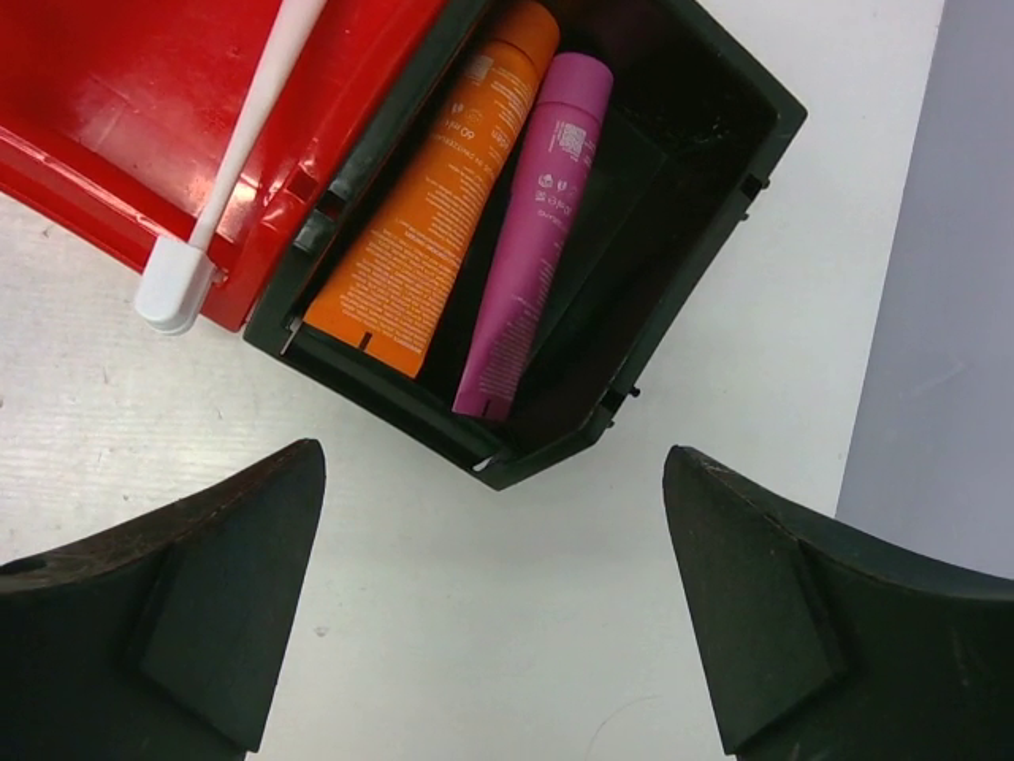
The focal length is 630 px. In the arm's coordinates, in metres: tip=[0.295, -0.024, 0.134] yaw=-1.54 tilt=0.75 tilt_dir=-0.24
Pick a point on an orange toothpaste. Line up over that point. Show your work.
Orange toothpaste: at (382, 302)
Where the gripper would land: (435, 391)
Offset right in the image ≈ -0.019 m
Offset up in the image ≈ 0.035 m
Image right, in the arm's axes = (cos(yaw), sin(yaw)) = (cos(-1.54), sin(-1.54)) = (0.031, -1.000)
Image up, in the arm's axes = (-sin(yaw), cos(yaw)) = (1.000, 0.031)
Move = offset right × image right + offset up × image up = -0.019 × (0.031, -1.000) + 0.035 × (1.000, 0.031) = (0.034, 0.020) m
Goal = tip + move = (0.295, -0.024) + (0.034, 0.020) = (0.329, -0.004) m
Length of the move = √(0.034² + 0.020²) = 0.039 m
Already lined up (within 0.02 m)? 0.039 ≥ 0.02, so no
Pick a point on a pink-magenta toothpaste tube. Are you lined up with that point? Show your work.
Pink-magenta toothpaste tube: at (558, 154)
Where the gripper would land: (435, 391)
Offset right in the image ≈ 0.050 m
Offset up in the image ≈ 0.092 m
Image right, in the arm's axes = (cos(yaw), sin(yaw)) = (cos(-1.54), sin(-1.54)) = (0.031, -1.000)
Image up, in the arm's axes = (-sin(yaw), cos(yaw)) = (1.000, 0.031)
Move = offset right × image right + offset up × image up = 0.050 × (0.031, -1.000) + 0.092 × (1.000, 0.031) = (0.094, -0.047) m
Goal = tip + move = (0.295, -0.024) + (0.094, -0.047) = (0.389, -0.071) m
Length of the move = √(0.094² + (-0.047)²) = 0.105 m
Lined up (within 0.02 m)? 0.105 ≥ 0.02, so no
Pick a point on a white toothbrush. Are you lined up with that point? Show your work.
White toothbrush: at (178, 278)
Where the gripper would land: (435, 391)
Offset right in the image ≈ -0.082 m
Offset up in the image ≈ 0.043 m
Image right, in the arm's axes = (cos(yaw), sin(yaw)) = (cos(-1.54), sin(-1.54)) = (0.031, -1.000)
Image up, in the arm's axes = (-sin(yaw), cos(yaw)) = (1.000, 0.031)
Move = offset right × image right + offset up × image up = -0.082 × (0.031, -1.000) + 0.043 × (1.000, 0.031) = (0.040, 0.083) m
Goal = tip + move = (0.295, -0.024) + (0.040, 0.083) = (0.335, 0.059) m
Length of the move = √(0.040² + 0.083²) = 0.092 m
Lined up (within 0.02 m)? 0.092 ≥ 0.02, so no
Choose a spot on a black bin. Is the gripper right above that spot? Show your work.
Black bin: at (699, 130)
Where the gripper would land: (435, 391)
Offset right in the image ≈ 0.109 m
Offset up in the image ≈ 0.104 m
Image right, in the arm's axes = (cos(yaw), sin(yaw)) = (cos(-1.54), sin(-1.54)) = (0.031, -1.000)
Image up, in the arm's axes = (-sin(yaw), cos(yaw)) = (1.000, 0.031)
Move = offset right × image right + offset up × image up = 0.109 × (0.031, -1.000) + 0.104 × (1.000, 0.031) = (0.107, -0.106) m
Goal = tip + move = (0.295, -0.024) + (0.107, -0.106) = (0.402, -0.130) m
Length of the move = √(0.107² + (-0.106)²) = 0.151 m
Lined up (within 0.02 m)? 0.151 ≥ 0.02, so no
